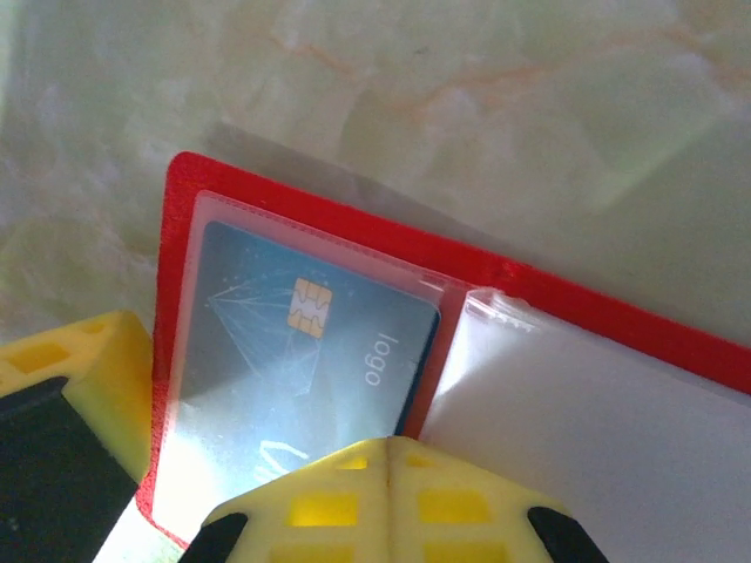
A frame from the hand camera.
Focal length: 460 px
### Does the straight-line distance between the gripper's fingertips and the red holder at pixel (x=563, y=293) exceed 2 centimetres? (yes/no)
yes

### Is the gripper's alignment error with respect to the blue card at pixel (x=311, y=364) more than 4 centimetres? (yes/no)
no

